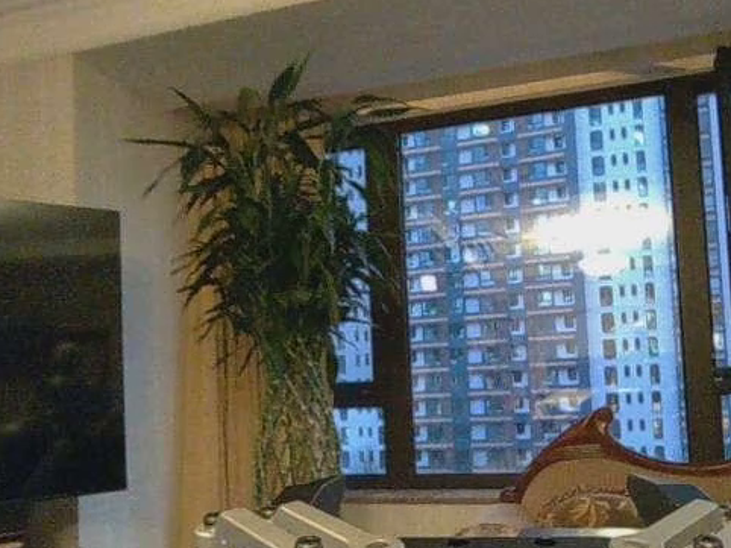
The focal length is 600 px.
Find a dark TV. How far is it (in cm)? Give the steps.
Location: (46, 357)
Opposite edges: (47, 205), (47, 497)
Size in the image = 497 - 205 = 292 px
Actual size: about 77.5 cm
Depth = focal length * actual size / size in the image = 600 * 77.5 / 292 = 159.2 cm
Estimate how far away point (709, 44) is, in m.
2.116
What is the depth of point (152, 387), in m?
2.058
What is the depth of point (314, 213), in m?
1.826
